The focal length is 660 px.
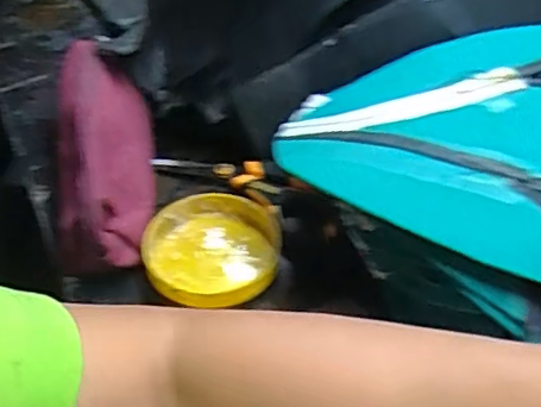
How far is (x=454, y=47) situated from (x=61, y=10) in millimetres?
529

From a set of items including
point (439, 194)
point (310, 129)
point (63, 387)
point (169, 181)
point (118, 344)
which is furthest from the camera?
point (169, 181)

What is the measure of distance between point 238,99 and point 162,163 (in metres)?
0.10

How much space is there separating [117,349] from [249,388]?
2.24 inches

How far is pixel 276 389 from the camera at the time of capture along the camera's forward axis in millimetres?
276

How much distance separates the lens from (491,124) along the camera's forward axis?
16.20 inches

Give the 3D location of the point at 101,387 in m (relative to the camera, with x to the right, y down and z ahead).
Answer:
(-0.067, 0.073, 0.265)

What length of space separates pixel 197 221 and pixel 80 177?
97 millimetres

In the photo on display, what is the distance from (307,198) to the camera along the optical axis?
501mm

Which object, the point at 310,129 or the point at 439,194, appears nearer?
the point at 439,194

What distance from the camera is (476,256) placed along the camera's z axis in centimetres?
35.1

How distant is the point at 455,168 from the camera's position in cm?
38.8

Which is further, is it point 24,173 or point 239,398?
point 24,173

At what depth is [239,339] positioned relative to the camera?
289mm

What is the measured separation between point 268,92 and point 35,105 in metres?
0.28

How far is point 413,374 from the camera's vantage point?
0.884 feet

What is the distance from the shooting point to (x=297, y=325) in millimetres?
293

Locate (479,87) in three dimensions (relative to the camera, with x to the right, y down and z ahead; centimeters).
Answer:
(13.5, -7.5, 43.0)

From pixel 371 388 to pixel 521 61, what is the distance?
0.26m

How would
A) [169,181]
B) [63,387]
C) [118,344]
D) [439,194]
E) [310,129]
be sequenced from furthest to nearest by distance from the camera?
[169,181] > [310,129] > [439,194] > [118,344] > [63,387]

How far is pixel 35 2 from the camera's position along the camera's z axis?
82.0cm

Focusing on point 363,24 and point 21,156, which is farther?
point 21,156

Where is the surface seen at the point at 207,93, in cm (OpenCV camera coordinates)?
(-5.2, -9.0, 54.3)
